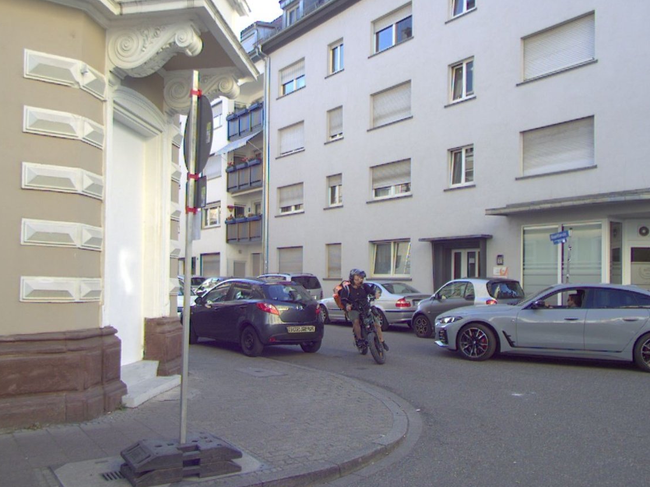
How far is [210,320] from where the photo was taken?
39.0ft

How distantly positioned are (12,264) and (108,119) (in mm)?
2323

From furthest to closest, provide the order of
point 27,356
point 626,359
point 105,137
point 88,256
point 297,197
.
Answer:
point 297,197 → point 626,359 → point 105,137 → point 88,256 → point 27,356

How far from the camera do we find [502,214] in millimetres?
17916

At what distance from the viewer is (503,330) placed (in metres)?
10.6

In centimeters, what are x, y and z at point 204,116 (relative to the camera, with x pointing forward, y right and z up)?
(433, -92, 93)

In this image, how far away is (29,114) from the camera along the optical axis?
547 centimetres

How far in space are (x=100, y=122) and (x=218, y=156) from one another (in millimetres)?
26503

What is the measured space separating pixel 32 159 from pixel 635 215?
50.6ft

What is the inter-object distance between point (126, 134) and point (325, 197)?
696 inches

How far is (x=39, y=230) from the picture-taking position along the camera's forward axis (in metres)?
5.46

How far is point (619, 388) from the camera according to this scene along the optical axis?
8082 millimetres

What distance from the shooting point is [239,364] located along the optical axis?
9207 millimetres

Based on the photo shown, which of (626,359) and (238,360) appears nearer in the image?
(238,360)

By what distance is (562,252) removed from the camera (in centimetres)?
1406

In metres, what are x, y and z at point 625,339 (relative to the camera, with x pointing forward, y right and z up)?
(10.13, 5.05, -1.58)

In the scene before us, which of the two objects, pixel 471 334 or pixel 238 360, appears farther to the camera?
pixel 471 334

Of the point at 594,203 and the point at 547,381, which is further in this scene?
the point at 594,203

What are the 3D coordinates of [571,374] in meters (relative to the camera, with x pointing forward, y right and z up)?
(8.99, 3.72, -1.93)

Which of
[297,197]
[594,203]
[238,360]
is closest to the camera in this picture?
[238,360]

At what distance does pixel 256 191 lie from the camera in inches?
1245

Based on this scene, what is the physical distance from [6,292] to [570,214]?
1470cm

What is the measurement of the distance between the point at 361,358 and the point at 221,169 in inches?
913
